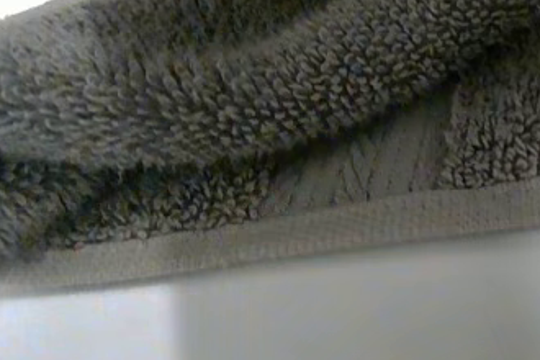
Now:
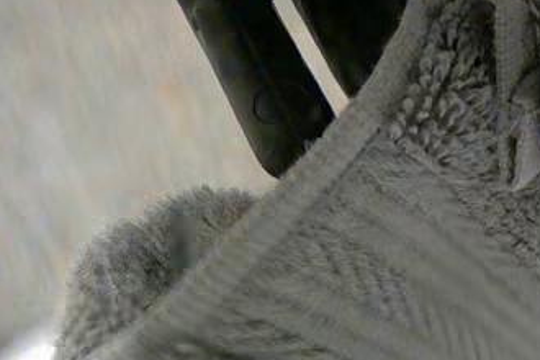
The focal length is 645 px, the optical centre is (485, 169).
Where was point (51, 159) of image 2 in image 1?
out of view
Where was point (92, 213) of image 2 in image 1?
out of view
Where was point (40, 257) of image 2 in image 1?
out of view
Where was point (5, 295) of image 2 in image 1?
out of view
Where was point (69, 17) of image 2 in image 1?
out of view
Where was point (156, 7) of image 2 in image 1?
out of view
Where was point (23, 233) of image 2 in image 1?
out of view
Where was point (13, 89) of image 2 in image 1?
out of view
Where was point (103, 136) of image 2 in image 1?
out of view
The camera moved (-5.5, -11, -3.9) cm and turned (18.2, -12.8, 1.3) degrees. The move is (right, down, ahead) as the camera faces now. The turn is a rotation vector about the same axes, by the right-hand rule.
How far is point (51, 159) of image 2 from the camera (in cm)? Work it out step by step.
In image 1: out of view, so can't triangulate
Depth by eye: about 57.9 cm
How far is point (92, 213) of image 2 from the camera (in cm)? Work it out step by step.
In image 1: out of view, so can't triangulate
Depth by eye: about 60.2 cm
